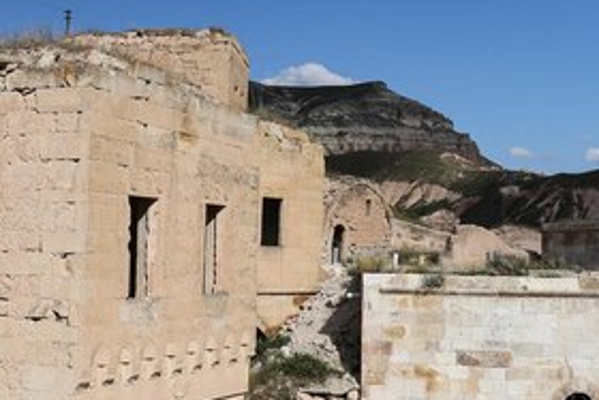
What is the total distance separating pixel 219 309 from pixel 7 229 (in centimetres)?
274

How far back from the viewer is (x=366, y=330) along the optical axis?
44.2 ft

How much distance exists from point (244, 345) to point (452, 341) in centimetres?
373

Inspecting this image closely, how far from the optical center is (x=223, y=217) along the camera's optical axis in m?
10.6

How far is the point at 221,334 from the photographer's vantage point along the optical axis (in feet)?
34.1

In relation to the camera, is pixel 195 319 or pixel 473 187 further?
pixel 473 187

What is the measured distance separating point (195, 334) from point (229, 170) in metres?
1.89

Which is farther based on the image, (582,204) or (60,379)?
(582,204)

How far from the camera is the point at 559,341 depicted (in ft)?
43.8

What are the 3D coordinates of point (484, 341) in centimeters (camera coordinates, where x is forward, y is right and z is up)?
(1335, 264, -202)

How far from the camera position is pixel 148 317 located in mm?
9026

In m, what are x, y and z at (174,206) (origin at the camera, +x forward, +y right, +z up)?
(9.46, -1.24, -0.07)

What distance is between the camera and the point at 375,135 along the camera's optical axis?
77007 mm

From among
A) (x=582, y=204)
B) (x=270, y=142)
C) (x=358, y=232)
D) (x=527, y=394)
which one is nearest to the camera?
(x=527, y=394)

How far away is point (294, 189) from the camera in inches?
645

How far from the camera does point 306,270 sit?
54.0 feet

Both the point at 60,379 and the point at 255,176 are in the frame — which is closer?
the point at 60,379

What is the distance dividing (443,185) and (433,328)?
48446 mm

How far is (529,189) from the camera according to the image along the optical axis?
189ft

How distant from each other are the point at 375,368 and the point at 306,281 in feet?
11.0

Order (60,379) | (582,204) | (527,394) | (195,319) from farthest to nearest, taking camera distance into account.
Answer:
(582,204)
(527,394)
(195,319)
(60,379)

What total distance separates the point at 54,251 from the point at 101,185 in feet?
2.29

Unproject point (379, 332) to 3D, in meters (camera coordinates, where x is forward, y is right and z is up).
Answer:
(13.43, 1.15, -1.90)
